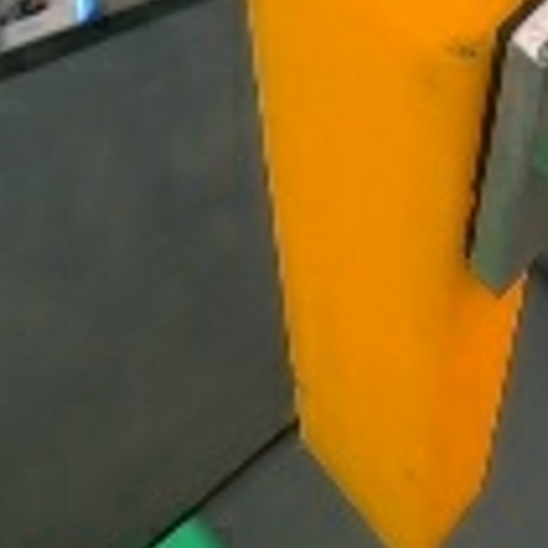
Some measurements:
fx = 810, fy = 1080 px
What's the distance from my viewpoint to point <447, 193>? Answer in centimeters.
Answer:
Somewhere near 11.9 cm.
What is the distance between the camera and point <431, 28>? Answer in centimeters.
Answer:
10.6 cm, roughly.
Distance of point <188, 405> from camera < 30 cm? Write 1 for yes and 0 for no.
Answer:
0
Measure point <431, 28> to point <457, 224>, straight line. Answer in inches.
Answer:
approx 1.1 in
